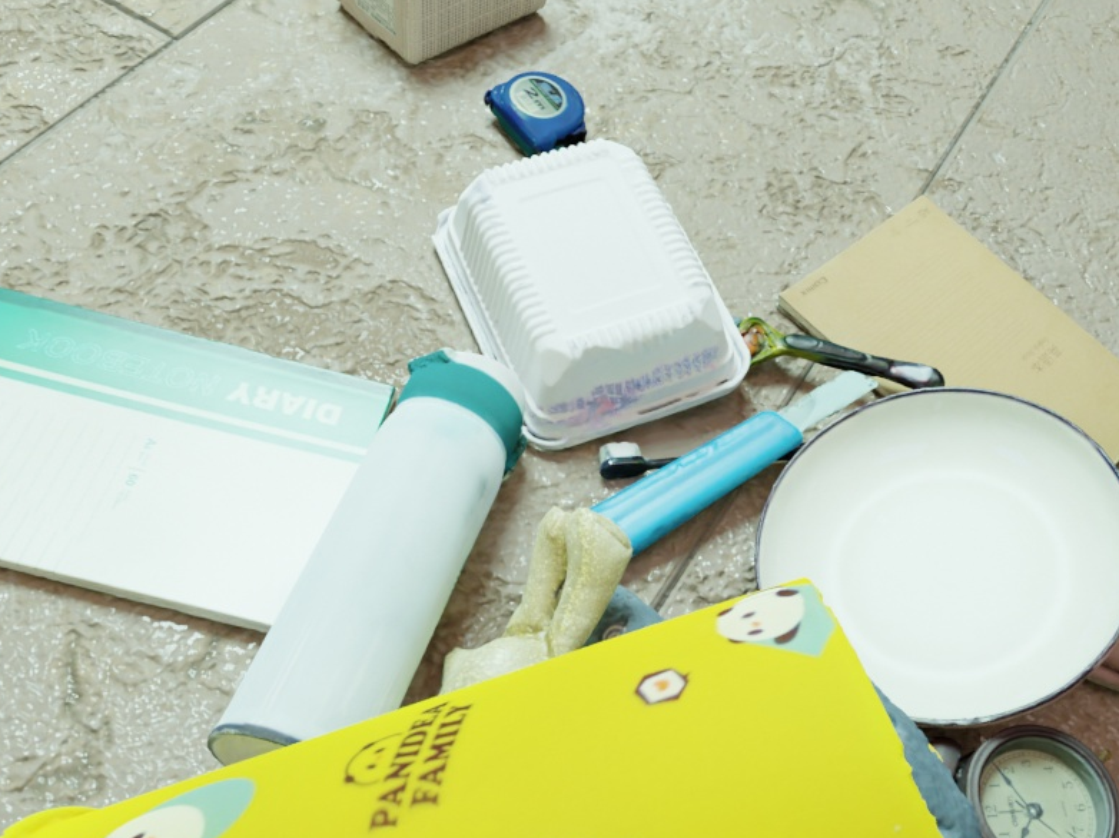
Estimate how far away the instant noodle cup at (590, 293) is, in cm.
72.1
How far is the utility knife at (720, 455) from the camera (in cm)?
69.2
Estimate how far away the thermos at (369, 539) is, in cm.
60.9
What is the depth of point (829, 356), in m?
0.740
